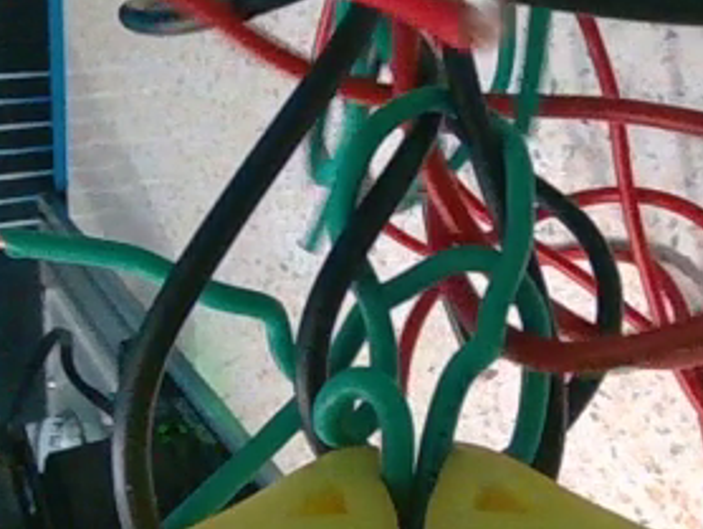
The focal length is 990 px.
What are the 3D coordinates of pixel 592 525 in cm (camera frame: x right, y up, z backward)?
(1.8, -2.0, -7.8)

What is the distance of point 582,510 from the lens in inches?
3.16

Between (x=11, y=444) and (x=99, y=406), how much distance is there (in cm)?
11.5

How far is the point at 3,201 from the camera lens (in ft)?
2.37

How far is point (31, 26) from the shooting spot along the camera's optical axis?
684 mm

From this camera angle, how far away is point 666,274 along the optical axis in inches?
8.25

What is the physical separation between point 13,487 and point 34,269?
0.35 meters

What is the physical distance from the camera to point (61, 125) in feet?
2.32

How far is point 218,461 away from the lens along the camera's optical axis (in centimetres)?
45.6

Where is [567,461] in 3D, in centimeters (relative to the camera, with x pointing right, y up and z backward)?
(5.4, -4.8, -25.1)

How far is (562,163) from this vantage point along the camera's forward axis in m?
0.23

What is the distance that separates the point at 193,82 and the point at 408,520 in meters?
0.37

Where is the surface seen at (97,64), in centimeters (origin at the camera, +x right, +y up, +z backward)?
(-14.4, 11.4, -56.2)

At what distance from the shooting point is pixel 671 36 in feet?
0.65

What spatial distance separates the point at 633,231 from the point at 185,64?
28.2 centimetres

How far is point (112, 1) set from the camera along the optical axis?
52.3 cm
